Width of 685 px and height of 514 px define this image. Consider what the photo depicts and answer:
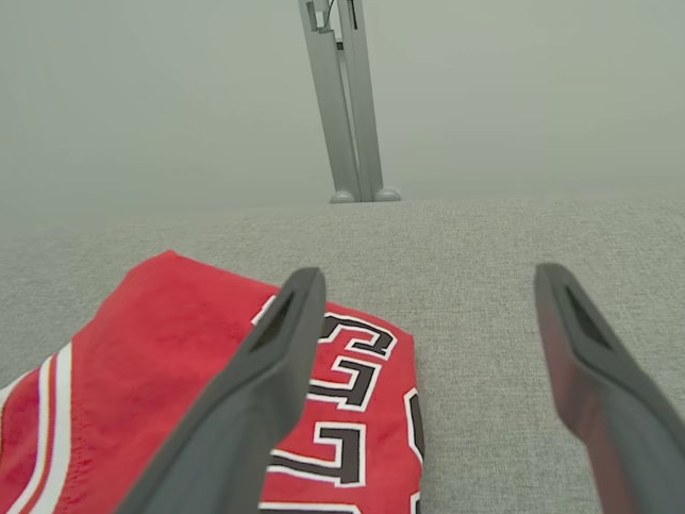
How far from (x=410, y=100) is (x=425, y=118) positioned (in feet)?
0.108

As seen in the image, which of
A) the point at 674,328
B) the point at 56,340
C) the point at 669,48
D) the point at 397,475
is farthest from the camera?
the point at 669,48

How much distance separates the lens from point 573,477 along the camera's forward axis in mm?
218

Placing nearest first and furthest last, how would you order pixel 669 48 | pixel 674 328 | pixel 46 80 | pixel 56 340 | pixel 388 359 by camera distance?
pixel 388 359
pixel 674 328
pixel 56 340
pixel 669 48
pixel 46 80

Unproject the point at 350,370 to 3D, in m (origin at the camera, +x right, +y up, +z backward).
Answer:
(0.004, -0.052, -0.244)

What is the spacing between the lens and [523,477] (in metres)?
0.222

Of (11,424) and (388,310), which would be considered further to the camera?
(388,310)

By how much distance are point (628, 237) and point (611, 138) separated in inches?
14.82

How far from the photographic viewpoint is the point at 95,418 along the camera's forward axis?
0.777 feet

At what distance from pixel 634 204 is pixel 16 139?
87.8 centimetres

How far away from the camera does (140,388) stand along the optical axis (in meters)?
0.239

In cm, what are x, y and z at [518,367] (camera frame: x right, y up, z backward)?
(9.3, -5.9, -27.1)

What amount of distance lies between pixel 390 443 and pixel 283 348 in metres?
0.149

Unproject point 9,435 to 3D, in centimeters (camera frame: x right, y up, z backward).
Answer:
(-14.7, -7.9, -25.0)

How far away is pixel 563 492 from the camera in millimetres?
214

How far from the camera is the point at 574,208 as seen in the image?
1.354 feet

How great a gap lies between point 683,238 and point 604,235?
5.5cm

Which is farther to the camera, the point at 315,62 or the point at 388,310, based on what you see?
the point at 315,62

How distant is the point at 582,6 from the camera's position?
1.945 ft

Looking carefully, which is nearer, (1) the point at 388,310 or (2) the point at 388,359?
(2) the point at 388,359

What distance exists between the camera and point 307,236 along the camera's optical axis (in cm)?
42.7

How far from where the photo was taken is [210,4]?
68.7 cm

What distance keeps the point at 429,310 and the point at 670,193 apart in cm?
25.7
